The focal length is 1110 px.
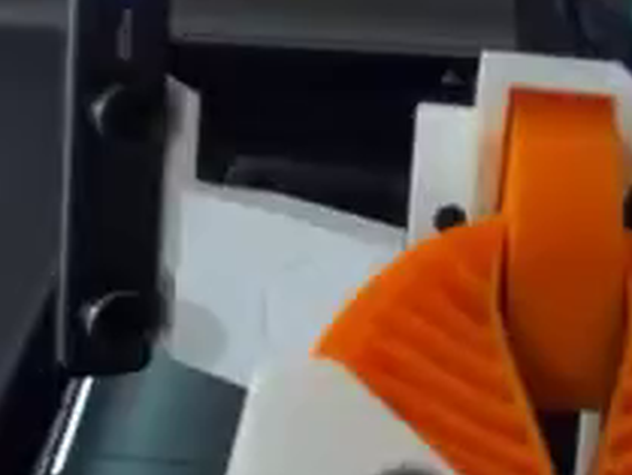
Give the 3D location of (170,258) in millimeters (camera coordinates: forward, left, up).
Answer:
(349, 42, -6)

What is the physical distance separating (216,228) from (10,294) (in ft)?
7.910

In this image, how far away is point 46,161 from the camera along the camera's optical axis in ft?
9.480

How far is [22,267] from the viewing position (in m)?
2.704

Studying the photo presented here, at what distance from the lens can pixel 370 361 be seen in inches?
5.53

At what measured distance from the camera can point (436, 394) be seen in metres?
0.133

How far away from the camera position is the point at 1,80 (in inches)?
120.43

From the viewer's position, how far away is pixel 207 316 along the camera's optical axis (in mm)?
341

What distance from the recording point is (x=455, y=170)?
0.848ft

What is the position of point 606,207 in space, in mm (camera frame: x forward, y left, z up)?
(157, -42, 4)

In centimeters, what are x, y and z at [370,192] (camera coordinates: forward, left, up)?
(36.8, -1.8, 1.5)

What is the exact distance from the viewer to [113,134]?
339mm

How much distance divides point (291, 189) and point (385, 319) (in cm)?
22.4

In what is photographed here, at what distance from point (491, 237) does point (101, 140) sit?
0.652 feet

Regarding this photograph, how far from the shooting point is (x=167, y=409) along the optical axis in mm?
2826
